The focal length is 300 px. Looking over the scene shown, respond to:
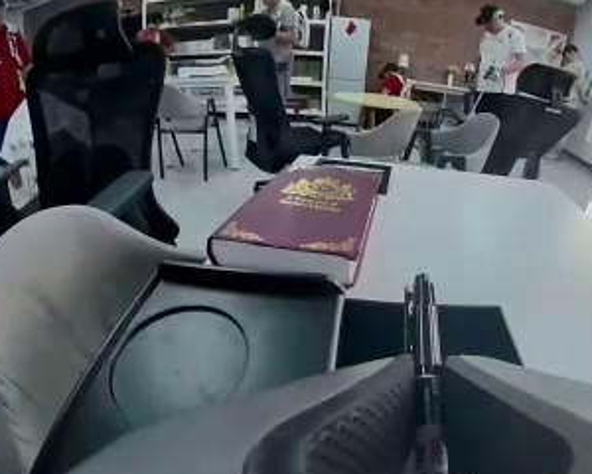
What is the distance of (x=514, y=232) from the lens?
35.9 cm

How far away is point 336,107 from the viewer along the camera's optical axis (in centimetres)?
387.5

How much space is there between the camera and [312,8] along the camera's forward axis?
3.445 meters

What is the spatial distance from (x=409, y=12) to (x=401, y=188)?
4396 mm

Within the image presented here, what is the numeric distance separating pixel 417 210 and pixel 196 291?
34.0 centimetres

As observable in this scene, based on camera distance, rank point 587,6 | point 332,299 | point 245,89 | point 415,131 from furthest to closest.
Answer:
point 587,6 > point 245,89 > point 415,131 > point 332,299

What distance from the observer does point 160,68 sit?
30.62 inches

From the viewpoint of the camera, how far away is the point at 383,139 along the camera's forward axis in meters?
1.353

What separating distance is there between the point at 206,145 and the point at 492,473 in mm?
2621

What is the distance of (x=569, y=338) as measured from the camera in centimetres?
20.0

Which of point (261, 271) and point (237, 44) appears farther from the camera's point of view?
point (237, 44)

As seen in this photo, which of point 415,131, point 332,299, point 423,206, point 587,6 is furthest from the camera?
point 587,6

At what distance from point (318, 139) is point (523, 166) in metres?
1.252

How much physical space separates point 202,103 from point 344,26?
236.0 centimetres

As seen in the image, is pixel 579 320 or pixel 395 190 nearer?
pixel 579 320

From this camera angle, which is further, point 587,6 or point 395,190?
point 587,6

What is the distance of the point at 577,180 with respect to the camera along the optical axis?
2.277m

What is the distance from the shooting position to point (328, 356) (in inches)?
6.57

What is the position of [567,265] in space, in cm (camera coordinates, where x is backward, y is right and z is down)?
(-28.1, 34.6, 4.7)

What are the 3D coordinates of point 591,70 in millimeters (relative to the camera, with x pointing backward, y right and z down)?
(-2348, 3848, -2399)

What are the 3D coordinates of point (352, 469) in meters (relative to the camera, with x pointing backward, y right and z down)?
(-0.084, 0.012, 0.074)

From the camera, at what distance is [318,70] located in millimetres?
3776

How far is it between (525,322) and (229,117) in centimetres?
259.1
